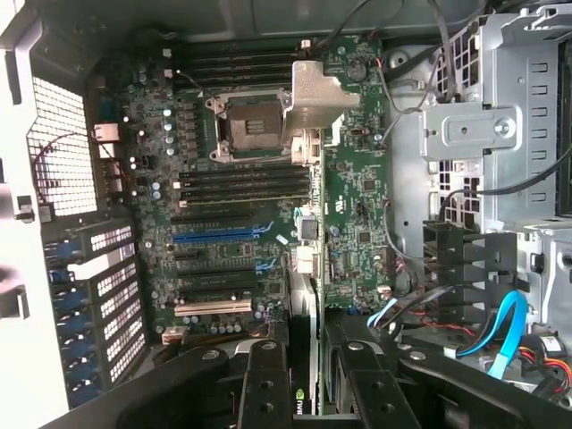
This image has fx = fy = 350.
(1) From the camera, how far is the spot at pixel (98, 303) (centimetres)? Tell me briefly.
Solution: About 30.1 centimetres.
(2) distance from camera to the metal drive cage at (475, 126) (centimetres)? Tell me briefly.
Solution: Roughly 31.0 centimetres from the viewpoint.
(3) How far into the scene is the motherboard at (353, 206), counting from the camera (centimetres)? Tell me briefly.
Solution: Estimated at 39.7 centimetres.
(4) How far does the gpu at (304, 313) lie from the point of view of this shot (centimetres)? Tell me briefly.
Solution: It's about 14.2 centimetres away.
(5) How far is the spot at pixel (511, 220) from me, looking through this camera (centimetres)? Tell me briefly.
Solution: The spot at pixel (511, 220) sits about 31.7 centimetres away.
(6) Between the gpu at (304, 313) and the processor socket at (246, 126), how far is it (centimetres)? Tell me briefly.
Solution: That's roughly 28.1 centimetres.
